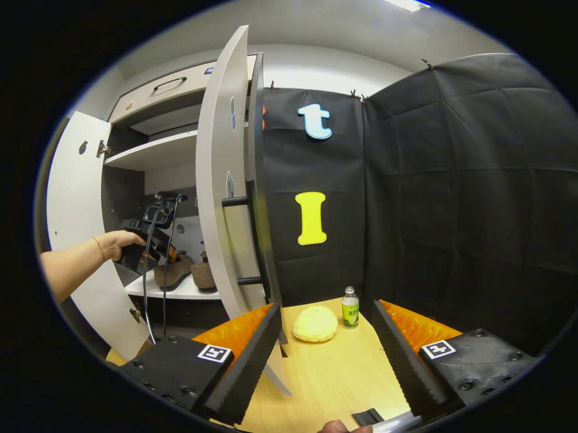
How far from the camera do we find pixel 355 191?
1109 millimetres

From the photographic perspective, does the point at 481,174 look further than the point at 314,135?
No

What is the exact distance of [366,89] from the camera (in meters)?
1.072

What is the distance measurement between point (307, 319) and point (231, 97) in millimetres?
779

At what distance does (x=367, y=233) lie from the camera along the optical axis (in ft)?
3.633

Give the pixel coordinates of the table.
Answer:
[327,373]

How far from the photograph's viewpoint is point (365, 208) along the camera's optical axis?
1.124 m

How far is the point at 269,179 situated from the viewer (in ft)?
3.277

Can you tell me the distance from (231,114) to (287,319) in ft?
2.964

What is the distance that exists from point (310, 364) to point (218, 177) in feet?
2.322

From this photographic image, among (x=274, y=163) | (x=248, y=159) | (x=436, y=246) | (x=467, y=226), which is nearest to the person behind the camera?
(x=248, y=159)

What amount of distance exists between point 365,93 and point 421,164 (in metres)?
0.866

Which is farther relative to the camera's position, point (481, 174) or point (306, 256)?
point (306, 256)

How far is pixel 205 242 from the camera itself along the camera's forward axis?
0.163m

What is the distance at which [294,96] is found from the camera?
0.998 m

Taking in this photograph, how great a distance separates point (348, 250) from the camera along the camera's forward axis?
112.7 centimetres

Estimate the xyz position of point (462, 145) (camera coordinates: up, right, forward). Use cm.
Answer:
(32.1, 63.7, 45.9)

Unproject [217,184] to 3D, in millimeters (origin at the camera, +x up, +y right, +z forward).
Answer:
(34, -70, 177)
